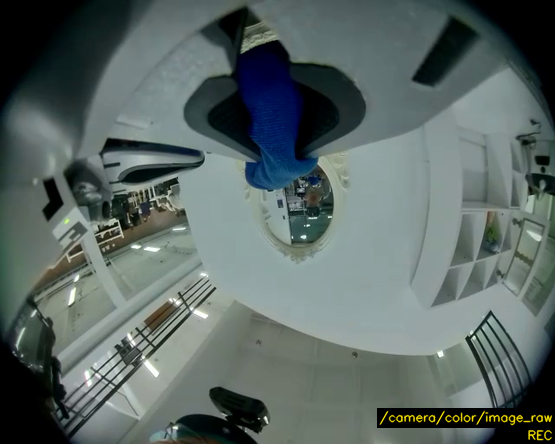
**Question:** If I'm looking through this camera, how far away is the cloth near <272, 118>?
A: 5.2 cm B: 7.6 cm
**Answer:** B: 7.6 cm

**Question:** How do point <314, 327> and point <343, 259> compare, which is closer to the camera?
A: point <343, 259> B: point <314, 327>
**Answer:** A: point <343, 259>

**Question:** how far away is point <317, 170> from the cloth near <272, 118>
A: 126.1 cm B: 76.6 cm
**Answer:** B: 76.6 cm

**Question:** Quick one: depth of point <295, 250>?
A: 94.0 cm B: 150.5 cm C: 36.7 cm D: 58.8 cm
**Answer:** A: 94.0 cm

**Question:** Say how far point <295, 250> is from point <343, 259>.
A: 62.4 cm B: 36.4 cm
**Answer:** B: 36.4 cm

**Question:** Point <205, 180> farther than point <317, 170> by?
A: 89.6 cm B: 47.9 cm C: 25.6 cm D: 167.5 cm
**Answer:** C: 25.6 cm

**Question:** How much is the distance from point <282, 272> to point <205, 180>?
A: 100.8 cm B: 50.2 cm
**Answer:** A: 100.8 cm

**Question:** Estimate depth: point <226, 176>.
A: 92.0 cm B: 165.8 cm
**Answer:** A: 92.0 cm

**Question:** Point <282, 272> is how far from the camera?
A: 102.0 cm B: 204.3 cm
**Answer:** A: 102.0 cm

